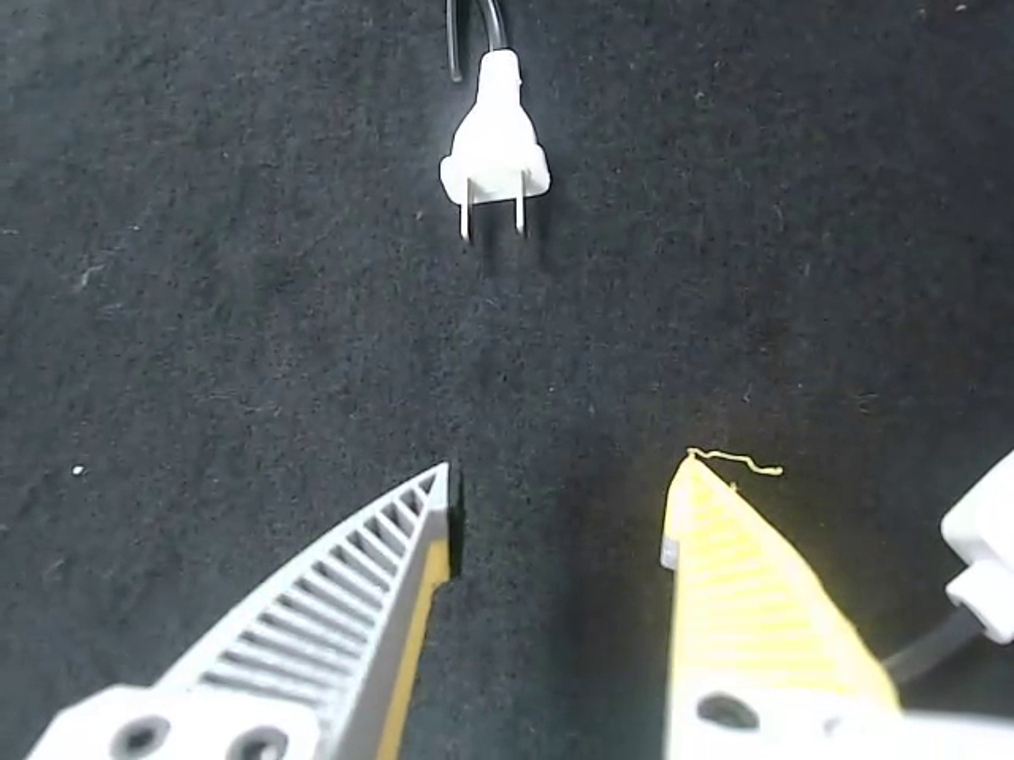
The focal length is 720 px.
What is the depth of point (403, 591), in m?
0.099
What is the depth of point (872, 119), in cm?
16.0
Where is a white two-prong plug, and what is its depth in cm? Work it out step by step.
Location: (495, 155)
Opposite edges: (443, 160), (534, 133)
Size in the image = sqrt((534 - 443)^2 + (160 - 133)^2) = 95 px
Actual size: about 2.2 cm
Distance from the camera = focal length * actual size / size in the image = 720 * 2.2 / 95 = 16.7 cm
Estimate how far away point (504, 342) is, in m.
0.162
